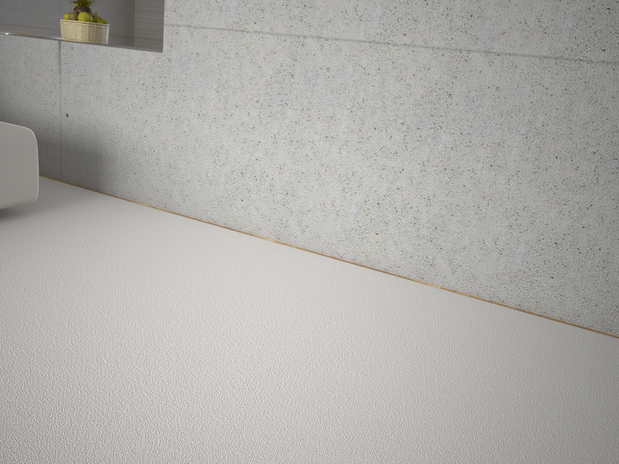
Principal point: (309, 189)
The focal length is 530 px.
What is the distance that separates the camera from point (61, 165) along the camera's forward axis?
3.95 metres

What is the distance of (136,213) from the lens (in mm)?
3424

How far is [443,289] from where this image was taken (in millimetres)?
2745

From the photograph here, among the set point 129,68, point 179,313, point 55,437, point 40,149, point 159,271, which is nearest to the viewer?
point 55,437

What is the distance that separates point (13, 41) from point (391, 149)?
3014 millimetres

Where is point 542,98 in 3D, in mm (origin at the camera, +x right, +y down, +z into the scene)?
(1045, -406, 2396)

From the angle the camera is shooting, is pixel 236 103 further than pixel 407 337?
Yes

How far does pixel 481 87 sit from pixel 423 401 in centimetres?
145

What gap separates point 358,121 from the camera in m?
2.82

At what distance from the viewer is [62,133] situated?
3.89 meters

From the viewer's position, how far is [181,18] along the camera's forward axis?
127 inches

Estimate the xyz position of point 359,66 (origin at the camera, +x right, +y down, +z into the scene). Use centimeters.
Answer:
(26, -63, 276)

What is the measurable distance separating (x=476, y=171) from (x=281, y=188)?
3.61 ft

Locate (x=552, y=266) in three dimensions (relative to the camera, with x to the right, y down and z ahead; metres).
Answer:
(1.14, 0.36, 2.50)

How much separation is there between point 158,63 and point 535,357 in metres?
2.67

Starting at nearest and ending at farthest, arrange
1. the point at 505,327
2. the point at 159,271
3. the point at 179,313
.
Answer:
1. the point at 179,313
2. the point at 505,327
3. the point at 159,271

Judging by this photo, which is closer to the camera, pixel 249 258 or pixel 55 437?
pixel 55 437

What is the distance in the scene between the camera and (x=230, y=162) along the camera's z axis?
10.6ft

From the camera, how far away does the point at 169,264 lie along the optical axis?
2688mm

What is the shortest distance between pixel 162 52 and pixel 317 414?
2.47 meters

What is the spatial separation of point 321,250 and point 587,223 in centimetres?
136

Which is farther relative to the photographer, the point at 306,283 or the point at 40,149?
the point at 40,149

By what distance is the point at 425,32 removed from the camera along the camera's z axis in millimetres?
2582
